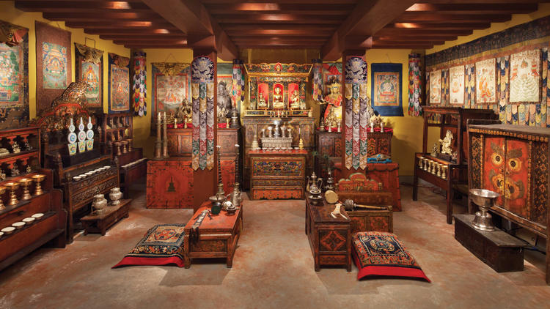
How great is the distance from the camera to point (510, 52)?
6.59 m

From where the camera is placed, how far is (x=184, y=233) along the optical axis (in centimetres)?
486

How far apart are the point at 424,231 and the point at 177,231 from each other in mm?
4296

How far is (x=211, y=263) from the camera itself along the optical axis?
4914 millimetres

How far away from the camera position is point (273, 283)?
170 inches

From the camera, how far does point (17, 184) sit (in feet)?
16.0

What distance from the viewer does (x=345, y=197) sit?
19.4ft

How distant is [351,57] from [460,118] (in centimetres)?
243

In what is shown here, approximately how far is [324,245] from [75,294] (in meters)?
3.08

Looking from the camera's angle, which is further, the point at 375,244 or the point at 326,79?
the point at 326,79

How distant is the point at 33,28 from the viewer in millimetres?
6160

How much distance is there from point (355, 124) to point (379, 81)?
3925mm

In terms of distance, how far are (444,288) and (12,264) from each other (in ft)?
18.7

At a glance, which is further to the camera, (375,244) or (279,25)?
(279,25)

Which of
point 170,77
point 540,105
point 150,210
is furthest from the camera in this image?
point 170,77

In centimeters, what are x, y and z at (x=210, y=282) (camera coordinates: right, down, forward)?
(-80, 160, 436)

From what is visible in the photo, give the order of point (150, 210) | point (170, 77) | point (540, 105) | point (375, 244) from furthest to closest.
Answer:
point (170, 77)
point (150, 210)
point (540, 105)
point (375, 244)

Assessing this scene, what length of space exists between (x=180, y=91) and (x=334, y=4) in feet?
19.1

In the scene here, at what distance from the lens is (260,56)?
1005 cm

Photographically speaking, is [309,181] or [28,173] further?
[309,181]

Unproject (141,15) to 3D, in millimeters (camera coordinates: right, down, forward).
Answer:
(-2421, -2527, 6316)

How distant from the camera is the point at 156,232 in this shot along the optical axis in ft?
17.8

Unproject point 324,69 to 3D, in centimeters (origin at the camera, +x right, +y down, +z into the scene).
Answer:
(144, -248, 1007)
